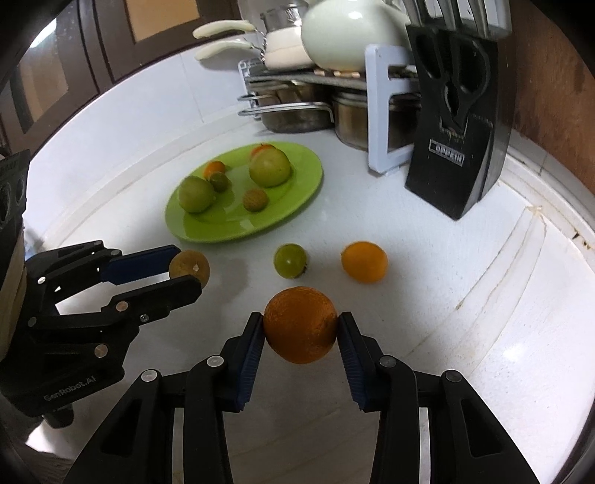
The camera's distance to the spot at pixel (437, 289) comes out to 17.1 centimetres.
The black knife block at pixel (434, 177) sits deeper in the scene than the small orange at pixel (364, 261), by 3.9 centimetres.
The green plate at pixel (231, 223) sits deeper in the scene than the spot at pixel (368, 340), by 15.0 centimetres.
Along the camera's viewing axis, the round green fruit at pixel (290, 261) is 18.5 centimetres out.
